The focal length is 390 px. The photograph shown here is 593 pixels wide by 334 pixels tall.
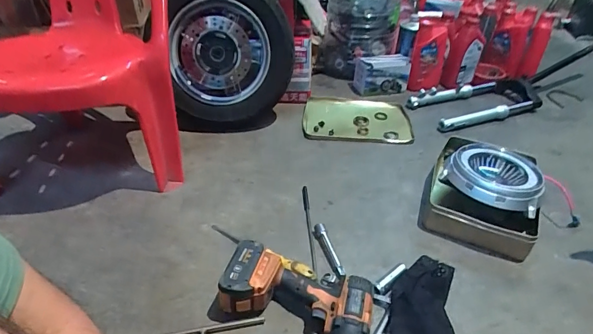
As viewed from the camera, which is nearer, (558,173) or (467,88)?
(558,173)

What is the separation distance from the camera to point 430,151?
3.546 ft

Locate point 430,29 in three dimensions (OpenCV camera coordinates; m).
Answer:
(0.451, -0.465, 1.312)

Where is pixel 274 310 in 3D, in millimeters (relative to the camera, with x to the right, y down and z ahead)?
(-38, 243, 661)

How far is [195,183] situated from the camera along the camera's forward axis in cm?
90.8

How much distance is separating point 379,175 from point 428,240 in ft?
0.71

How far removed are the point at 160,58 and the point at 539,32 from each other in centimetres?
138.7

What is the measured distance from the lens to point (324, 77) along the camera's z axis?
1.42 m

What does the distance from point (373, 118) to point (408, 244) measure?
50.9 cm

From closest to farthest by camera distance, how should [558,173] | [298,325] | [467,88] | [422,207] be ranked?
[298,325] → [422,207] → [558,173] → [467,88]

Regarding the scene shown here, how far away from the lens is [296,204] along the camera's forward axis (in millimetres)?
868

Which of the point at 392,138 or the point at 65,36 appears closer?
the point at 65,36

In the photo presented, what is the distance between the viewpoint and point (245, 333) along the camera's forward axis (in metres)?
0.62

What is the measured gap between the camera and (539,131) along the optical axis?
1178 millimetres

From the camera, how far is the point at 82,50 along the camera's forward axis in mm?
867

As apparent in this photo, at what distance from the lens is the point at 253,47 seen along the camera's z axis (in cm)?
104.1

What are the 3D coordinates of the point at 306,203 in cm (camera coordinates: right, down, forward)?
(2.3, 8.1, 86.5)

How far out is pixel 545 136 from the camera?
115.1 centimetres

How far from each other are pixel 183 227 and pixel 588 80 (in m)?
1.67

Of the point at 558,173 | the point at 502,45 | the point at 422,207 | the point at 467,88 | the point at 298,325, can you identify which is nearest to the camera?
the point at 298,325

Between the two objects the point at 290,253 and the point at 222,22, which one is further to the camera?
the point at 222,22

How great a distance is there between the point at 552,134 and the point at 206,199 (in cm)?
103.1

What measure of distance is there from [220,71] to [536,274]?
2.739ft
